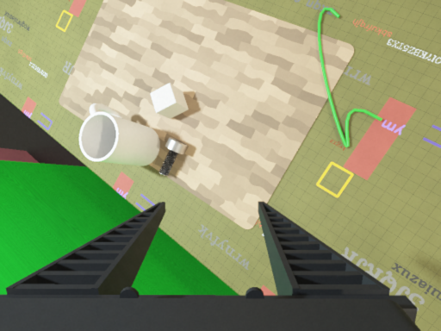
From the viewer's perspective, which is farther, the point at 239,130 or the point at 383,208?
the point at 239,130

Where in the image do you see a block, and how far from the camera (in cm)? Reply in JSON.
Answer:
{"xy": [169, 101], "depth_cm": 38.6}

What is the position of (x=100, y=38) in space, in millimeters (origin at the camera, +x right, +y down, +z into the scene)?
(-218, -233, 493)

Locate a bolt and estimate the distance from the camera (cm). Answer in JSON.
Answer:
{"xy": [172, 154], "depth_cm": 40.1}

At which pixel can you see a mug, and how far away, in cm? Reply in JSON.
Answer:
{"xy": [128, 141], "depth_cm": 36.4}

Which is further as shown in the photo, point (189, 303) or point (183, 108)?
point (183, 108)

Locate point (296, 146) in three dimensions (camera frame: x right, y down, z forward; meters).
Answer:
(0.101, -0.026, 0.360)

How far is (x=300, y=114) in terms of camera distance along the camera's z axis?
36.1 cm

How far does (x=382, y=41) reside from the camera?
13.17 inches

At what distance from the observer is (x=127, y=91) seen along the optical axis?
0.464m

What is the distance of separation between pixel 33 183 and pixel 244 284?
0.918 m

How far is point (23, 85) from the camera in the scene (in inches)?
22.08

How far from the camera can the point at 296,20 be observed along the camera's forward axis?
0.373m

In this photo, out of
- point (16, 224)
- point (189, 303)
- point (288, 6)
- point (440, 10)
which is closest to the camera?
point (189, 303)

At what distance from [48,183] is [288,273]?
3.738ft

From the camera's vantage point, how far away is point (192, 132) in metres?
0.415

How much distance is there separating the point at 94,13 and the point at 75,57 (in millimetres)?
90

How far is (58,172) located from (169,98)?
3.193 feet

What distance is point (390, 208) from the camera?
0.320 metres

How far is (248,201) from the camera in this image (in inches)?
14.88
